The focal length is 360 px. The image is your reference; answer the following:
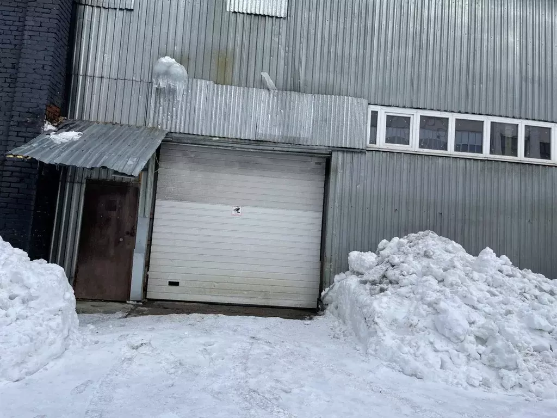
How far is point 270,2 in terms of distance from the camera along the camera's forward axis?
7.47 meters

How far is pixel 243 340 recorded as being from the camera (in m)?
4.72

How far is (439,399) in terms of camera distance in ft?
11.6

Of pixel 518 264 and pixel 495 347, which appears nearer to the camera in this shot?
pixel 495 347

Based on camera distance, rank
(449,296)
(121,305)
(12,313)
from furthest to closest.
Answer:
(121,305) > (449,296) > (12,313)

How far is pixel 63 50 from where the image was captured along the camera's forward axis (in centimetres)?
689

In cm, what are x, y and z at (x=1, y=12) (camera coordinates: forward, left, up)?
(667, 517, 366)

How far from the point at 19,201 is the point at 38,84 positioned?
2.17 meters

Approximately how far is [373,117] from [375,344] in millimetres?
4862

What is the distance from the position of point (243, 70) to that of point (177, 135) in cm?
191

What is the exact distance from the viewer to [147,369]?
147 inches

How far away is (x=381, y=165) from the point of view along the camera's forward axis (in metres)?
7.43

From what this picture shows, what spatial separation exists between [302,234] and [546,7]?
7.52 m

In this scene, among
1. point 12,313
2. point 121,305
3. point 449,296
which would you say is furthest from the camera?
point 121,305

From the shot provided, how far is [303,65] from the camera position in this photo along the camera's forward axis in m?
7.50

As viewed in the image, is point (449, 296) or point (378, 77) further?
point (378, 77)

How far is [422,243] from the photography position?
614cm

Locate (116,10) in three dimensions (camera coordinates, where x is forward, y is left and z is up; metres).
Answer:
(7.29, 3.30, 4.04)

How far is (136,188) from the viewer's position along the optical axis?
24.1ft

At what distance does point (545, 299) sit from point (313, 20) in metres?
6.52

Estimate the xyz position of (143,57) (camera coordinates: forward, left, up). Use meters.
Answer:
(7.24, 2.72, 3.07)

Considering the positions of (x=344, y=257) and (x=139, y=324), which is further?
(x=344, y=257)

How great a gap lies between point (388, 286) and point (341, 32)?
17.7 feet
